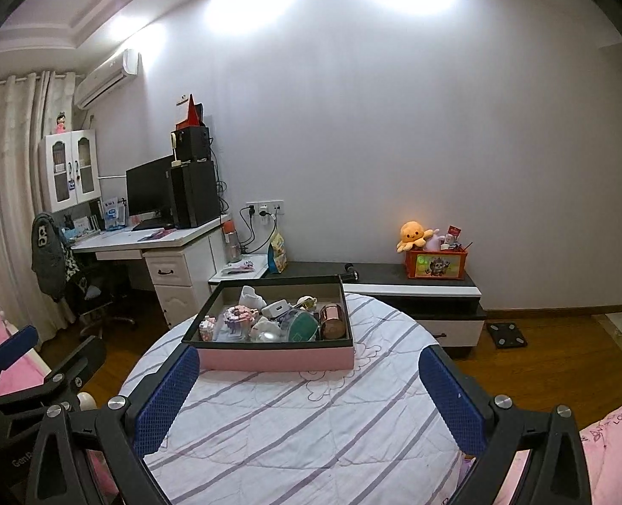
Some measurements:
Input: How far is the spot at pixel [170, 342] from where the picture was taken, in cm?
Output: 45.3 cm
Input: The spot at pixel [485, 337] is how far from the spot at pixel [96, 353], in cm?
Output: 181.3 cm
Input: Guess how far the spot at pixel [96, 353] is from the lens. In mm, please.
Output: 105 mm
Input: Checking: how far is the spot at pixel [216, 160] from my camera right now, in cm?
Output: 155.5 cm
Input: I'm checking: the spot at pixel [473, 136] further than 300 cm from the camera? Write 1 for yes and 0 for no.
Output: 0
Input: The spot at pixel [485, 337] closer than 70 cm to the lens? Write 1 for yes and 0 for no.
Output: 0
